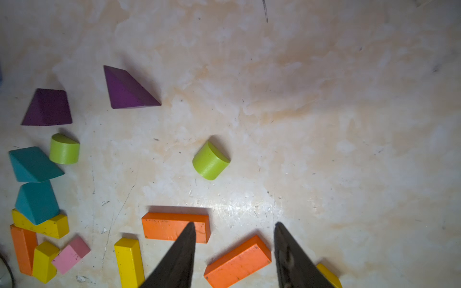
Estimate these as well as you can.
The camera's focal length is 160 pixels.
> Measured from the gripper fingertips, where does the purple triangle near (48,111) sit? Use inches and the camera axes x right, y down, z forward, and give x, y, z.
(-8.9, -3.4, 4.1)
